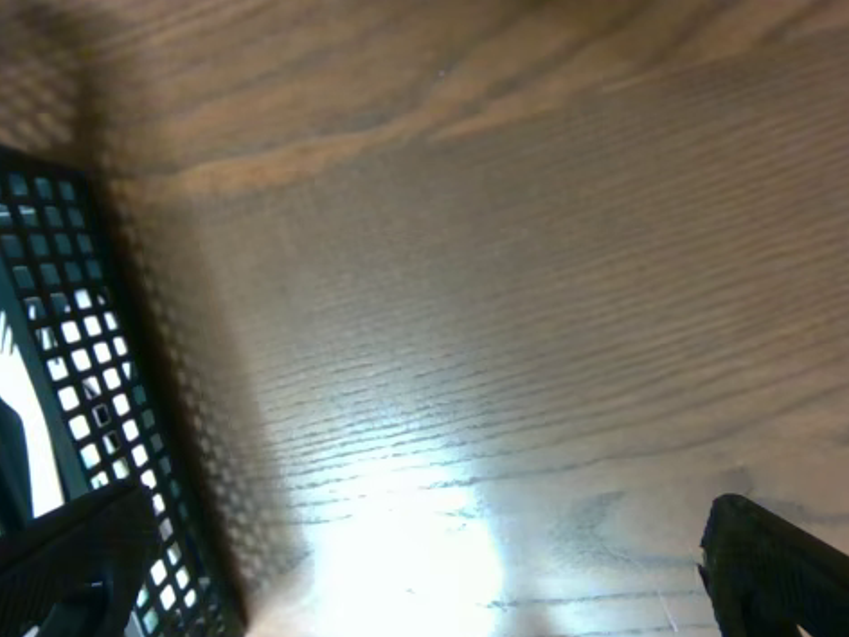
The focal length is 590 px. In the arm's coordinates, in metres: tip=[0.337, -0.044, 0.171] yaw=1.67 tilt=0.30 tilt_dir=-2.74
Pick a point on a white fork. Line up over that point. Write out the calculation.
White fork: pixel (17, 402)
Spot straight below the gripper: (463, 340)
Gap right in the picture ≈ -0.227 m
Gap up in the picture ≈ -0.037 m
Picture right, in the arm's axes = (cos(yaw), sin(yaw)) = (cos(1.67), sin(1.67)) = (-0.099, 0.995)
Picture up, in the arm's axes = (-sin(yaw), cos(yaw)) = (-0.995, -0.099)
Move = gap right × picture right + gap up × picture up = -0.227 × (-0.099, 0.995) + (-0.037) × (-0.995, -0.099) = (0.059, -0.222) m
Target = tip + move = (0.337, -0.044) + (0.059, -0.222) = (0.396, -0.266) m
Distance to move = √(0.059² + (-0.222)²) = 0.230 m
Lined up before the move (within 0.02 m)? 0.230 ≥ 0.02, so no
